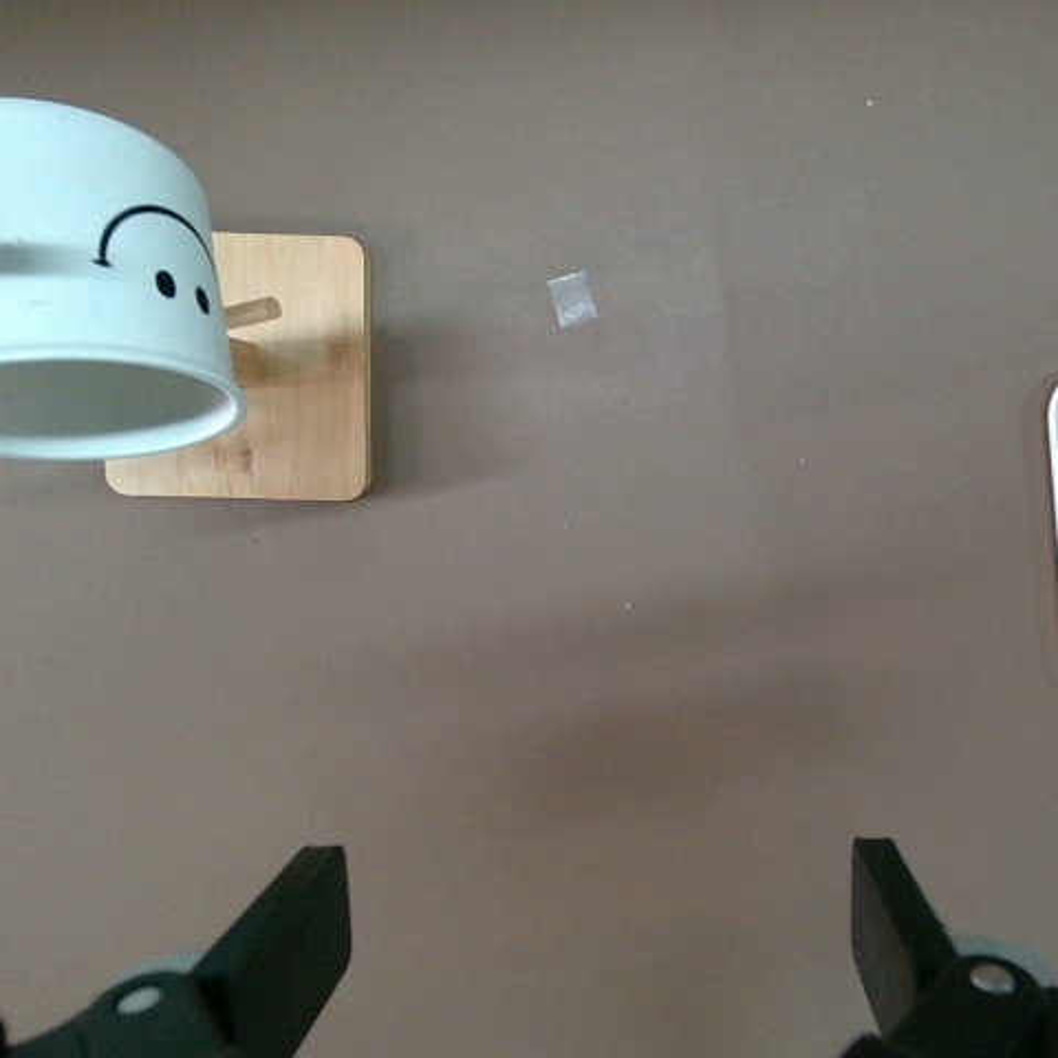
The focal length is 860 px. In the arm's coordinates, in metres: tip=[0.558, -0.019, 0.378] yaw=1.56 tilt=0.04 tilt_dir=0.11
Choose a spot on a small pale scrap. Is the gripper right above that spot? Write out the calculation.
Small pale scrap: at (571, 292)
Spot straight below the gripper: (640, 558)
Offset right in the image ~ -0.038 m
Offset up in the image ~ 0.166 m
Image right, in the arm's axes = (cos(yaw), sin(yaw)) = (cos(1.56), sin(1.56)) = (0.011, 1.000)
Image up, in the arm's axes = (-sin(yaw), cos(yaw)) = (-1.000, 0.011)
Move = offset right * image right + offset up * image up = -0.038 * (0.011, 1.000) + 0.166 * (-1.000, 0.011) = (-0.166, -0.036) m
Target = tip + move = (0.558, -0.019) + (-0.166, -0.036) = (0.392, -0.055) m
Length of the move = sqrt((-0.166)**2 + (-0.036)**2) = 0.170 m
Lined up (within 0.02 m)? 0.170 >= 0.02, so no
